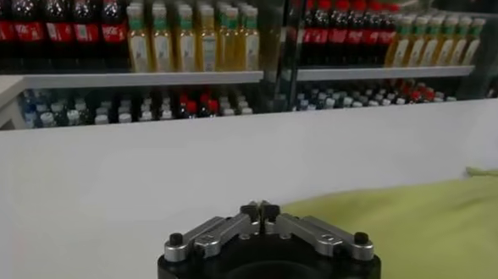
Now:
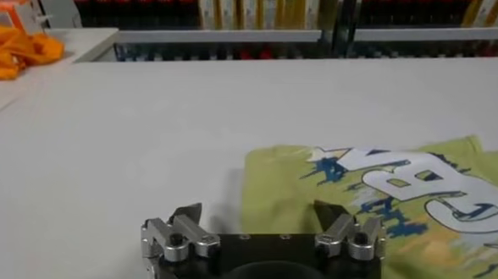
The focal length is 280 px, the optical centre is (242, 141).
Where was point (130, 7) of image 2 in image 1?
[41, 47]
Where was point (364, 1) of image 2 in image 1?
[303, 43]
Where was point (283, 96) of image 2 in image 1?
[254, 168]
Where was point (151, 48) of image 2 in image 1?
[70, 93]
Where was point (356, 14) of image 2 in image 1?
[297, 55]
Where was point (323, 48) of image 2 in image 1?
[265, 87]
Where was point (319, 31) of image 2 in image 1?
[261, 72]
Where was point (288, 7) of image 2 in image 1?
[228, 48]
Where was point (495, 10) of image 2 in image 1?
[407, 53]
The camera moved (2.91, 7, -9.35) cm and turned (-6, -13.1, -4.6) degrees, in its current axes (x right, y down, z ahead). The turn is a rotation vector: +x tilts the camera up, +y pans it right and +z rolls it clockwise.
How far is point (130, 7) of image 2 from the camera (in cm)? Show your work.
In image 1: (41, 47)
Lens distortion: small
Corrected for the turn = (41, 47) rotated by (6, 13.1, 4.6) degrees = (128, 14)
Disparity in y = 14 - 7 = 7 px, too small to triangulate
Estimated depth ≈ 95.2 cm
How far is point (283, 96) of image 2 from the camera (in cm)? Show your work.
In image 1: (254, 168)
Lens distortion: small
Corrected for the turn = (254, 168) rotated by (6, 13.1, 4.6) degrees = (319, 142)
Disparity in y = 142 - 96 = 46 px
Pixels from centre = 142 - 141 = 1 px
Depth = (focal length · move down - pixels from centre · move ahead) / disparity = (280 · 7 - 1 · (-9.35)) / 46 = (1960 - (-9.35)) / 46 = 1969.35 / 46 = 42.8 cm
